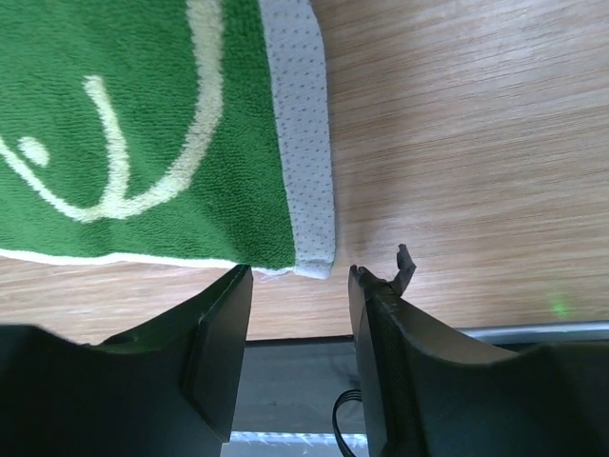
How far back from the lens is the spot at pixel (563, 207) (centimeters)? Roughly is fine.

12 centimeters.

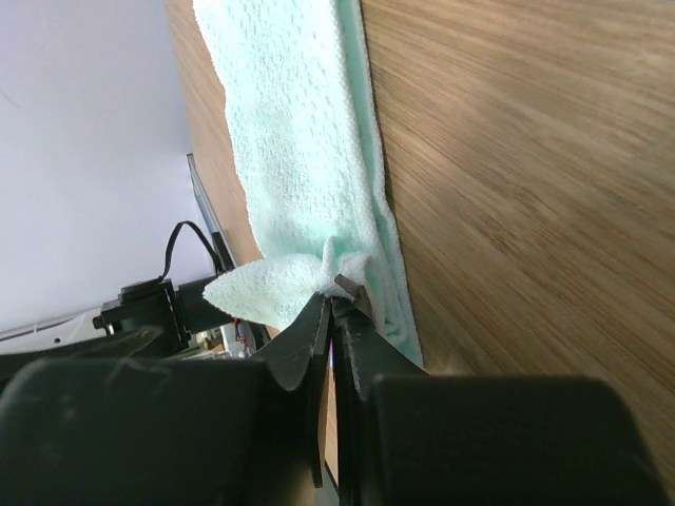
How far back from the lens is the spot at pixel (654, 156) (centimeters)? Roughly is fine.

6 centimeters.

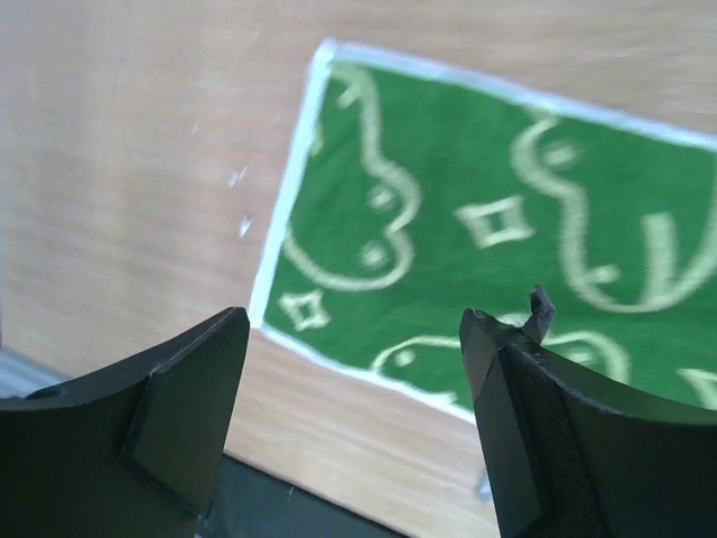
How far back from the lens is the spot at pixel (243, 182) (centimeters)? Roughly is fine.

37 centimeters.

